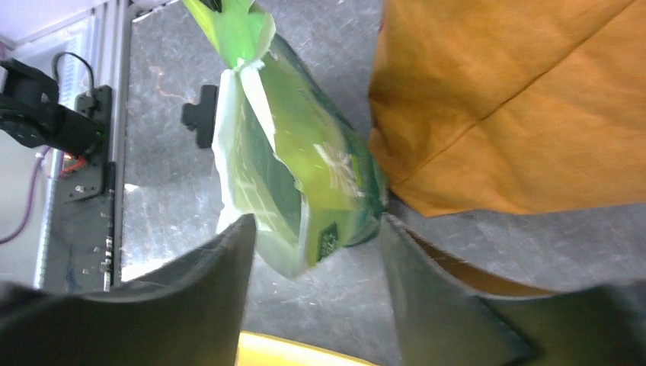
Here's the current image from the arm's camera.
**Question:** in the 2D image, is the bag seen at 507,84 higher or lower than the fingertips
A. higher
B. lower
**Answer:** A

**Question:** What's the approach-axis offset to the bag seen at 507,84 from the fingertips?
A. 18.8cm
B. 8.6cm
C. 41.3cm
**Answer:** B

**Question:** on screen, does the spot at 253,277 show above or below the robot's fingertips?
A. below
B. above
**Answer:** A

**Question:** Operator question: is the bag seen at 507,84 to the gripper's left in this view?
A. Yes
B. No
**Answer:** B

